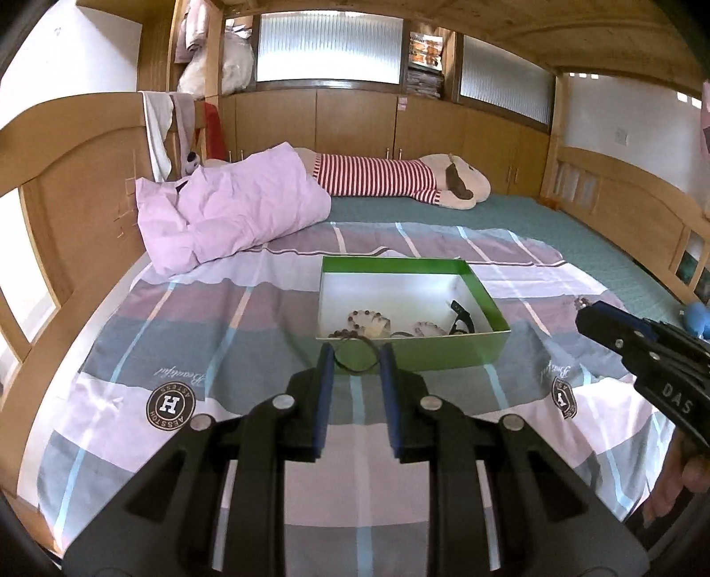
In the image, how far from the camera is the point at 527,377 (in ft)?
1.13

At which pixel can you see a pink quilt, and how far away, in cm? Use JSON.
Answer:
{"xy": [231, 208], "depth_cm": 59.9}

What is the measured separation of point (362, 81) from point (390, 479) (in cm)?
144.9

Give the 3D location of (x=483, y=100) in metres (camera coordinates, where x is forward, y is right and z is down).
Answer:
(1.127, 0.700, -0.994)

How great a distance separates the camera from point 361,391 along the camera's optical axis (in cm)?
33.7

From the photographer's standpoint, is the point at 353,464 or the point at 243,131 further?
the point at 243,131

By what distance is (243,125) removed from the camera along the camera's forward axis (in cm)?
103.2

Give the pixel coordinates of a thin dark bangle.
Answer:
(355, 368)

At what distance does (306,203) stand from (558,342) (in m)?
0.69

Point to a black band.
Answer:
[461, 318]

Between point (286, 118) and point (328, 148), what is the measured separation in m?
0.25

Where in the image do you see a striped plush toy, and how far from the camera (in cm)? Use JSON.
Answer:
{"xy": [399, 177], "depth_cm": 105.6}

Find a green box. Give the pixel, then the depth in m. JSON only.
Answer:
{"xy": [457, 350], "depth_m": 0.346}

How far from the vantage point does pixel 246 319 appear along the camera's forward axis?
1.423ft

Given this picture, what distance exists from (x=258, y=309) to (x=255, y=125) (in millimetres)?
1010

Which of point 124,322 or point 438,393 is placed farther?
point 124,322

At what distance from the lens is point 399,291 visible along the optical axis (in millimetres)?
512

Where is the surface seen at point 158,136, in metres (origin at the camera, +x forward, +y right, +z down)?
(0.525, -0.543, -0.401)

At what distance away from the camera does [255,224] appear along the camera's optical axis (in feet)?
2.03

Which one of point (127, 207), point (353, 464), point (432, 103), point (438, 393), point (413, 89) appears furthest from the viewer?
point (413, 89)

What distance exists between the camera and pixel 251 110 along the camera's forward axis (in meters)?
1.00

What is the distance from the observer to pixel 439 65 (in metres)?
1.18
